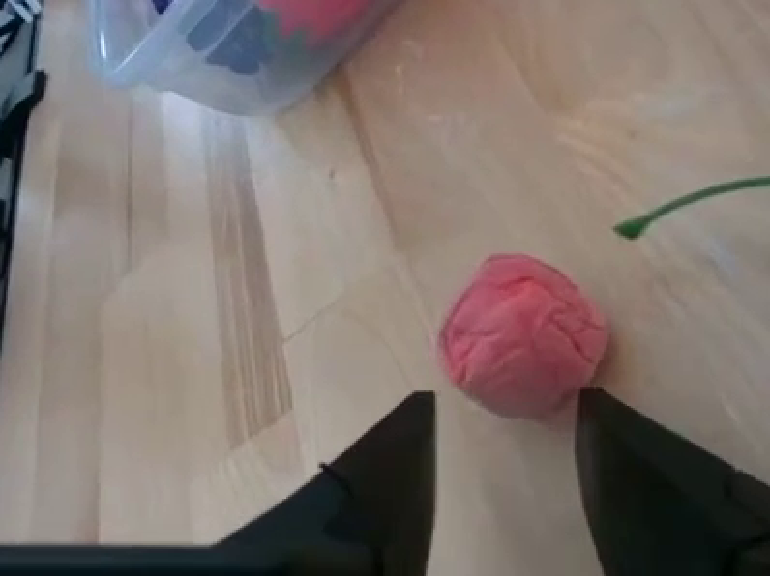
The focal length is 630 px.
To land the fingertips on the small pink round fruit at (x=525, y=331), translate the gripper 0.1 inches to the right, 0.6 inches up and 0.0 inches forward.
The green stem at (x=631, y=227) lies to the gripper's right.
The forward offset of the green stem at (x=631, y=227) from the gripper's fingertips along the approach axis is 1.0 inches.
In the gripper's frame, the green stem at (x=631, y=227) sits relative to its pointing line, up or down, at 1.1 inches up.
